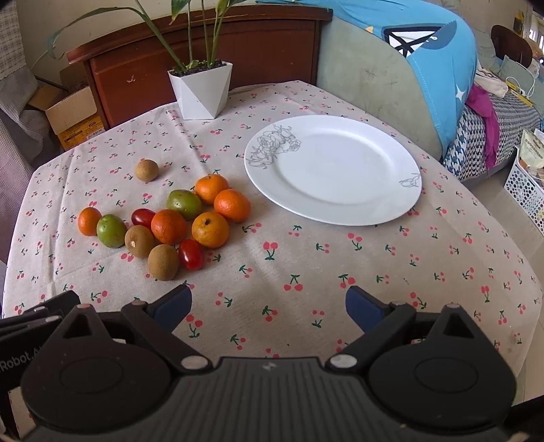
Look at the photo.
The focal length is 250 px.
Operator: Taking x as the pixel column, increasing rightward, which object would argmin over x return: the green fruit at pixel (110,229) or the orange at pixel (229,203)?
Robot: The green fruit.
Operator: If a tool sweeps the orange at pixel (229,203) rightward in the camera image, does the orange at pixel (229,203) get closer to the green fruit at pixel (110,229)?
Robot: No.
